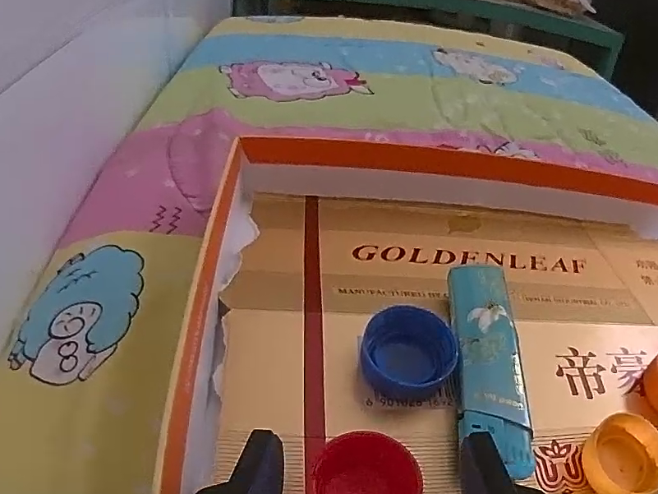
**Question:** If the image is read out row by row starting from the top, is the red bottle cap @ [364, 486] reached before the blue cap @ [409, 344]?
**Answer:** no

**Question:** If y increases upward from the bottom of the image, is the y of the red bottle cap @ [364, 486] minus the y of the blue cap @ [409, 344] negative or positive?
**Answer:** negative

